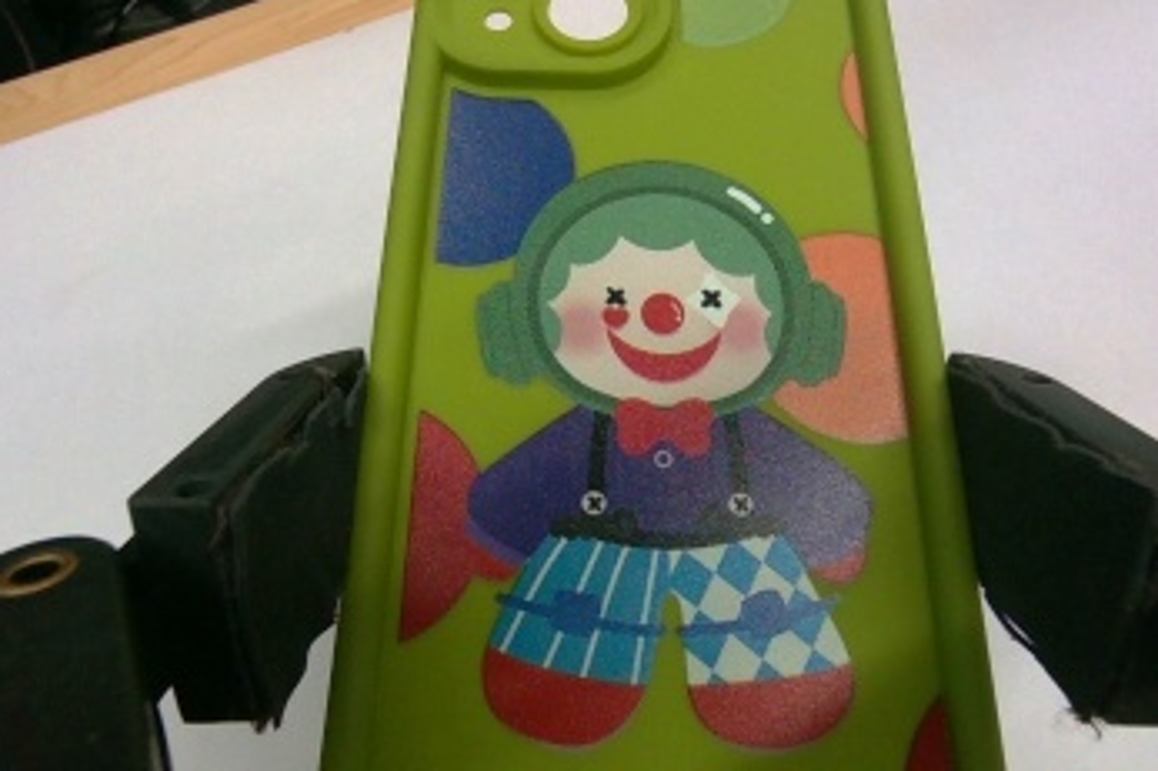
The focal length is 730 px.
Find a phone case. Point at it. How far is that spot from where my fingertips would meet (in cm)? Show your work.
Where the fingertips would meet: pixel (645, 419), depth ≈ 11.4 cm
Phone case: pixel (665, 582), depth ≈ 8.0 cm
Forward = object depth - fingertip depth = 8.0 - 11.4 = -3.4 cm
Right of the fingertips ≈ -0.1 cm
Down from the fingertips ≈ 1.6 cm
Distance = √(forward² + right² + down²) = √((-3.4)² + (-0.1)² + 1.6²) = 3.8 cm
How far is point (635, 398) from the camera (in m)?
0.086
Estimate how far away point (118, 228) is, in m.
0.269
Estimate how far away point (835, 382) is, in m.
0.086
